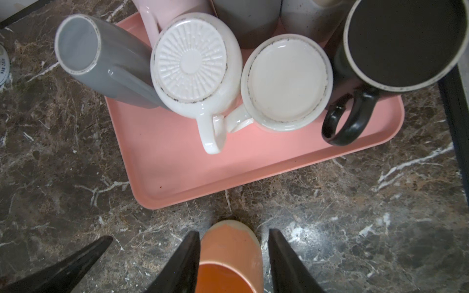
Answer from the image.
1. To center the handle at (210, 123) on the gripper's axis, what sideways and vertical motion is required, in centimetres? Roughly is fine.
2 cm to the left and 3 cm up
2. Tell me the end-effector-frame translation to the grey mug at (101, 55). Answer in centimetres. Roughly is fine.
12 cm to the left, 9 cm up and 11 cm forward
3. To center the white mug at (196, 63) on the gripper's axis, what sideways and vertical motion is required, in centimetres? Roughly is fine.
3 cm to the left and 8 cm up
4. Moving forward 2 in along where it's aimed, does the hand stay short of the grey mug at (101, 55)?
yes
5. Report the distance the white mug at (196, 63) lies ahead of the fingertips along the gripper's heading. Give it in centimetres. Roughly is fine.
11 cm
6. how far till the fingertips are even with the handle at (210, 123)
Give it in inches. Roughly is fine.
4 in
